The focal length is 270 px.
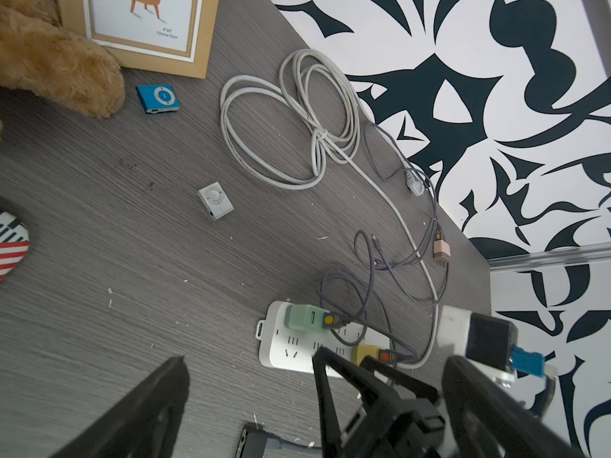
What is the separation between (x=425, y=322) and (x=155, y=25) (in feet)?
2.148

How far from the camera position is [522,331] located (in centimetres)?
79.9

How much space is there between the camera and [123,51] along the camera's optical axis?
0.297m

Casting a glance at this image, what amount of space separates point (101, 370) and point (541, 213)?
98.1cm

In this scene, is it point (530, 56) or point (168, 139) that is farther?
point (530, 56)

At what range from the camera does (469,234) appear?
87.2 centimetres

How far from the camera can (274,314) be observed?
0.334 metres

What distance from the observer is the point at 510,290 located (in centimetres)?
87.7

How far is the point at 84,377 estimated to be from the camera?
0.237m

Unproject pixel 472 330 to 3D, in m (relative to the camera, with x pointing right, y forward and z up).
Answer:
(0.117, 0.186, -0.067)

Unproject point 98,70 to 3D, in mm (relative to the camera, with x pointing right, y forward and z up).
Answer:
(-192, 247, 137)

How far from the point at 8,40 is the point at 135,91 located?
11.7 centimetres

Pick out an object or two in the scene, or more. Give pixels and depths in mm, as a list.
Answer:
- stuffed toy [25,47]: 207 mm
- tabletop [87,261]: 254 mm

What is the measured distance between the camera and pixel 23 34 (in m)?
0.205

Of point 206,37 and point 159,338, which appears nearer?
point 159,338

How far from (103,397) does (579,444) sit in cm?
95.2

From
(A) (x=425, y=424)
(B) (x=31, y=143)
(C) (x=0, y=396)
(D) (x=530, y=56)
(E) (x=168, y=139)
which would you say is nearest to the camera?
(A) (x=425, y=424)

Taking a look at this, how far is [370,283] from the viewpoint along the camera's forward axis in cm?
47.7
